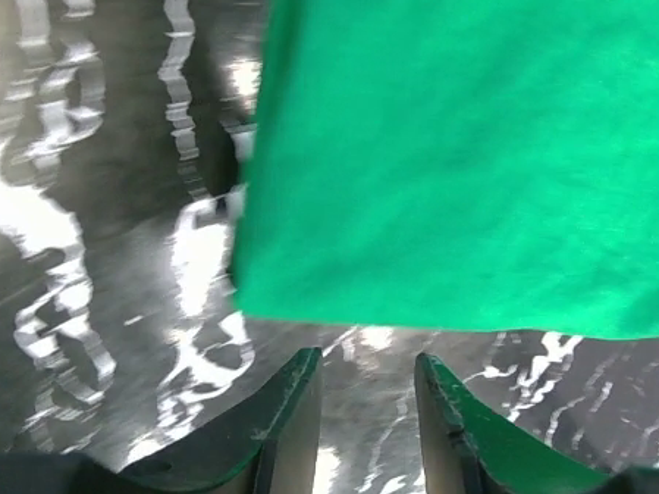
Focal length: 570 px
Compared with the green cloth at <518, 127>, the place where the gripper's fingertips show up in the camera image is lower.
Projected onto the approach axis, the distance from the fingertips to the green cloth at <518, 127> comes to 0.082 m.
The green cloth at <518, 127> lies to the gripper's right.
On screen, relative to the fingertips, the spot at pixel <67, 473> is lower.
